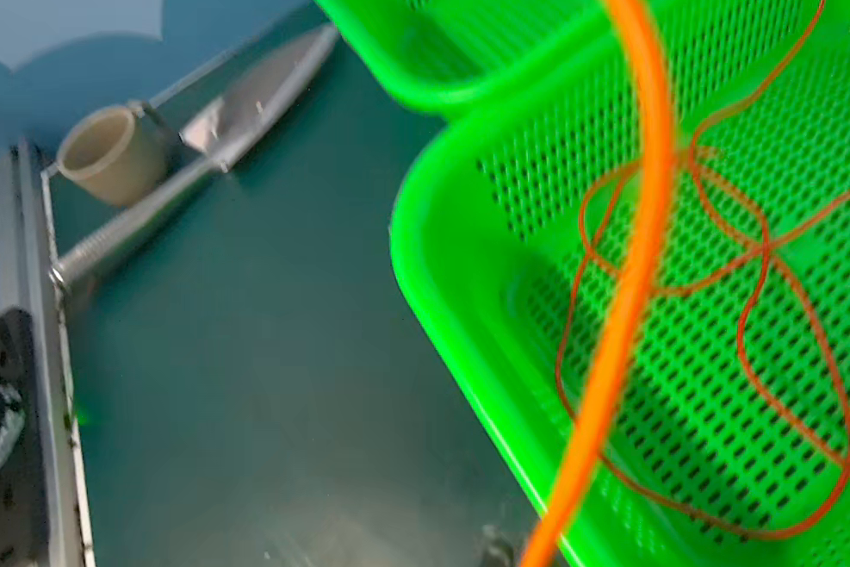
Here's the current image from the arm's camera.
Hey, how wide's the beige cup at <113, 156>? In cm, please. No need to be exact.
9 centimetres

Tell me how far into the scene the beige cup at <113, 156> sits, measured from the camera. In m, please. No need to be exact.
0.46 metres

